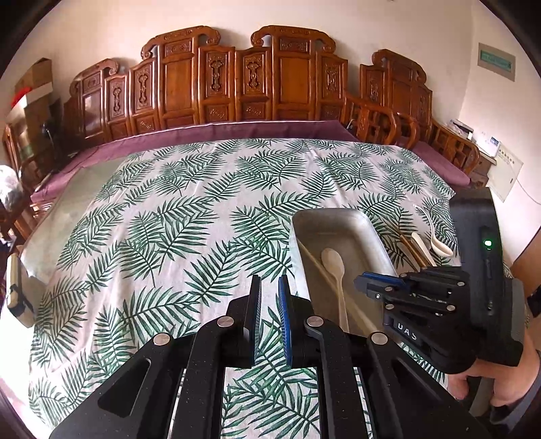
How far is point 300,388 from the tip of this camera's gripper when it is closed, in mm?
150

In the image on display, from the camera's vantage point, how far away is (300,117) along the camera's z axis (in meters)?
1.139

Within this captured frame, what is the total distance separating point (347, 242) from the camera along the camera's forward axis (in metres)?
0.324

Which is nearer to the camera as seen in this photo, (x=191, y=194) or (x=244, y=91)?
(x=191, y=194)

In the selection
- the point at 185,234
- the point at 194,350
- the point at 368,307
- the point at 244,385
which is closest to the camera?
the point at 194,350

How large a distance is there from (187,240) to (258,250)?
11.6 cm

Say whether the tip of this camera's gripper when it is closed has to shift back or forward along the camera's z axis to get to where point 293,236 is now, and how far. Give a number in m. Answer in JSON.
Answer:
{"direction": "forward", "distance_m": 0.134}

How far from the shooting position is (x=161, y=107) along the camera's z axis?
99.3 centimetres

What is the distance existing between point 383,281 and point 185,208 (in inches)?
13.71

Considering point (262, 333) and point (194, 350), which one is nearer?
point (194, 350)

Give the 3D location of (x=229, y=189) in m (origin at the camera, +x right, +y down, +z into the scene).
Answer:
(-0.083, -0.082, 0.416)

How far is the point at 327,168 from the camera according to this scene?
1.616ft

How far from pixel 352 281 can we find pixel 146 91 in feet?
4.757

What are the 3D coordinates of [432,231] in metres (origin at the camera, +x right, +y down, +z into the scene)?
(0.340, 0.003, 0.339)

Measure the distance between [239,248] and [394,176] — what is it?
483 mm

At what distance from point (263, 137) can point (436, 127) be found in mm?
1387

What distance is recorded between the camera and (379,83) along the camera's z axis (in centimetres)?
101.0

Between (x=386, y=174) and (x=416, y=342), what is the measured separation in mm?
529

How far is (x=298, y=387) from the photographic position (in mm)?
178

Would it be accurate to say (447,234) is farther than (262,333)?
Yes

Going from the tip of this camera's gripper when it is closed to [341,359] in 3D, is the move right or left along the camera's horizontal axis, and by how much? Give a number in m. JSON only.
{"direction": "right", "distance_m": 0.024}

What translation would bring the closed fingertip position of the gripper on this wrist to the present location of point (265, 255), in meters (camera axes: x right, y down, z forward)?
(-0.007, 0.003, 0.174)

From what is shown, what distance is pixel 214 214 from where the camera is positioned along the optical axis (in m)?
0.364

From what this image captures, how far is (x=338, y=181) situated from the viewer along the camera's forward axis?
0.456 m

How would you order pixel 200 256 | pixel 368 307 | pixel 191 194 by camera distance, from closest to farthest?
pixel 368 307, pixel 200 256, pixel 191 194

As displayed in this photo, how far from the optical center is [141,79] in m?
0.860

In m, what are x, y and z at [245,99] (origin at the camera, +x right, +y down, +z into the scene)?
(-0.142, -0.770, 1.044)
